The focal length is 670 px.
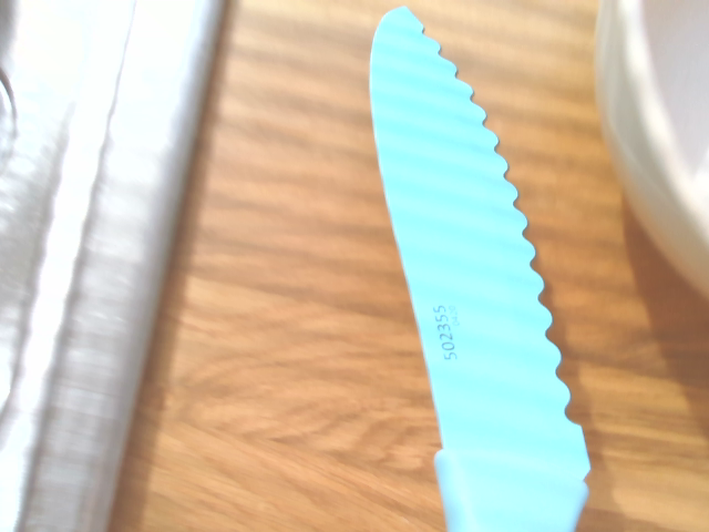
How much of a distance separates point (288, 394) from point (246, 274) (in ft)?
0.145

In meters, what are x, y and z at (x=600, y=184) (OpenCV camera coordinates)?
(0.086, -0.027, 0.238)

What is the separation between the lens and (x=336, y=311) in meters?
0.234

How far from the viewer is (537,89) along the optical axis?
24.0cm

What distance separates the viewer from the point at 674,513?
232 millimetres

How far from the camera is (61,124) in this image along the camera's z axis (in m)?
0.233

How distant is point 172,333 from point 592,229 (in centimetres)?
15.1

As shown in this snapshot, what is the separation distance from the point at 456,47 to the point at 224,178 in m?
0.095

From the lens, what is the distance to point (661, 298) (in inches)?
9.30

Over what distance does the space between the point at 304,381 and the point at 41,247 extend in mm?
99

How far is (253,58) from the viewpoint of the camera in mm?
238

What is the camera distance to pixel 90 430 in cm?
21.9

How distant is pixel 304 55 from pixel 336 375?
4.45 inches

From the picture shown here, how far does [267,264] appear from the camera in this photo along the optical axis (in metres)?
0.234

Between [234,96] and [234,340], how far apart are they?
3.37 inches

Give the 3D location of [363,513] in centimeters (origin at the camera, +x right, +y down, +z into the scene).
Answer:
(0.3, 8.7, 23.2)

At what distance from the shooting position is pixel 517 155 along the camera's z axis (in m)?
0.238

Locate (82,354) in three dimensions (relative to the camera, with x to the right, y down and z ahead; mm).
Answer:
(-89, 31, 220)
